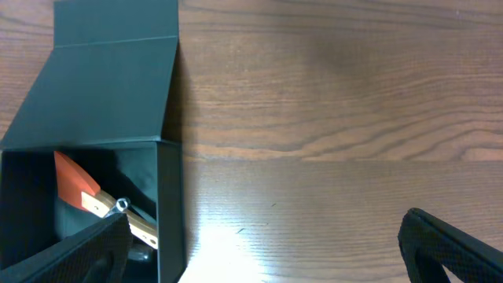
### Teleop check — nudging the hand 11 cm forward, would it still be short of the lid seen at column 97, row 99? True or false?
true

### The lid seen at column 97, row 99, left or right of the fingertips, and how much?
left 202 mm

